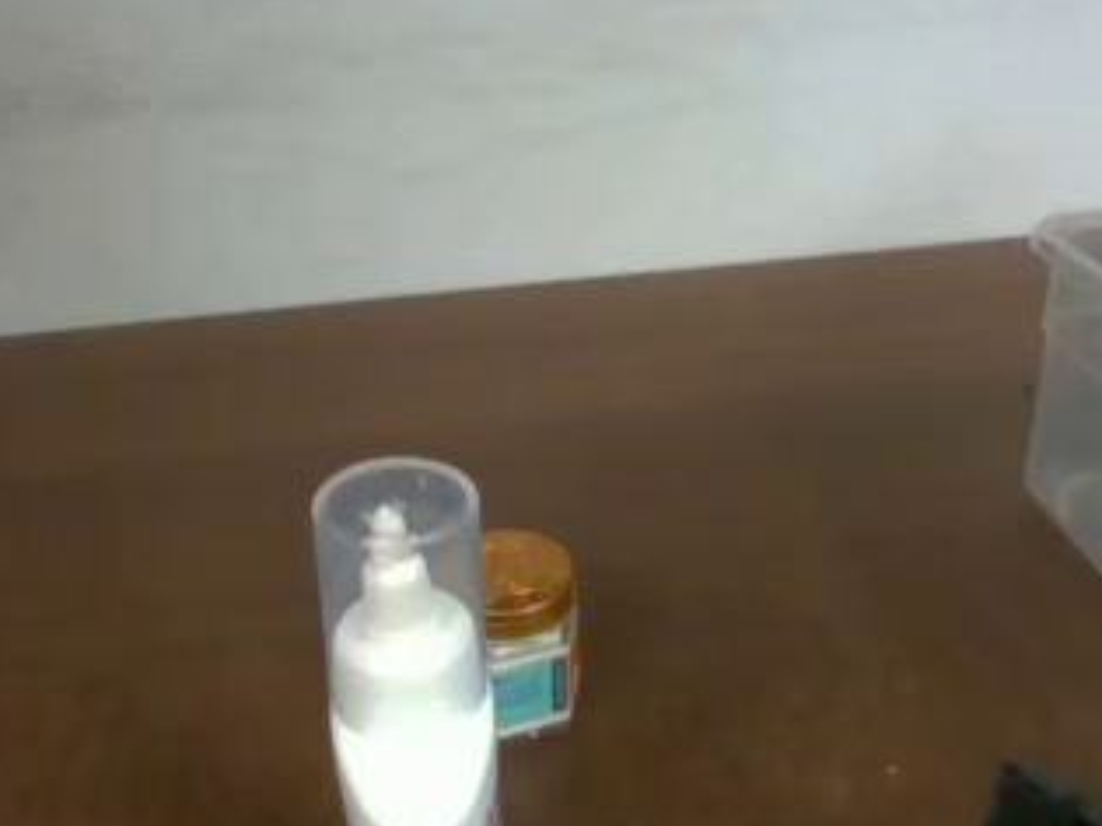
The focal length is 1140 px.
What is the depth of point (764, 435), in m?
0.472
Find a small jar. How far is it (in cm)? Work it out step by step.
Location: (526, 565)
Endpoints: (526, 532), (537, 731)
Size in the image = sqrt((537 - 526)**2 + (731 - 532)**2) = 199 px
Actual size ~ 5.9 cm
Depth = focal length * actual size / size in the image = 1140 * 5.9 / 199 = 33.8 cm
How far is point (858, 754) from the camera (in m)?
0.319
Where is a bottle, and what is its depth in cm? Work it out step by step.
Location: (397, 502)
Endpoints: (336, 764), (496, 753)
Size in the image = sqrt((496 - 336)**2 + (764 - 753)**2) = 160 px
Actual size ~ 2.8 cm
Depth = focal length * actual size / size in the image = 1140 * 2.8 / 160 = 19.9 cm
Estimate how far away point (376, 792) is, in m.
0.196
